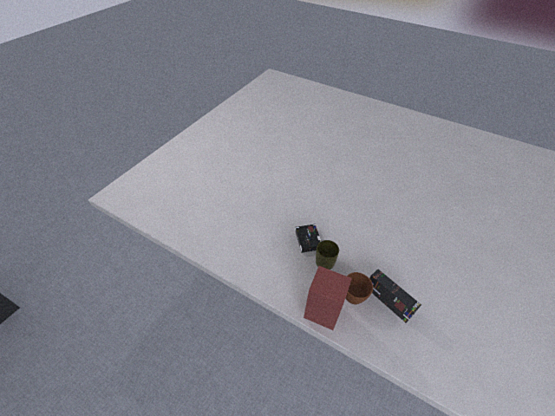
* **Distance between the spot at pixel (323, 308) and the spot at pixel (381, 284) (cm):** 16.0 cm
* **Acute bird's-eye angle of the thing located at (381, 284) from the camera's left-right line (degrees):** 49 degrees
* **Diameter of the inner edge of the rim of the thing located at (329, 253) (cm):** 5.2 cm
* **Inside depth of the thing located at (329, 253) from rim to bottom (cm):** 5.6 cm
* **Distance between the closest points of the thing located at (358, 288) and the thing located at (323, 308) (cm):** 1.3 cm
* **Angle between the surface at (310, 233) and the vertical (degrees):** 90 degrees
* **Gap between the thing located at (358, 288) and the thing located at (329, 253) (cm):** 5.0 cm
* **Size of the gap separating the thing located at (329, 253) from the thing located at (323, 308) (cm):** 7.5 cm
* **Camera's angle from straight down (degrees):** 42 degrees
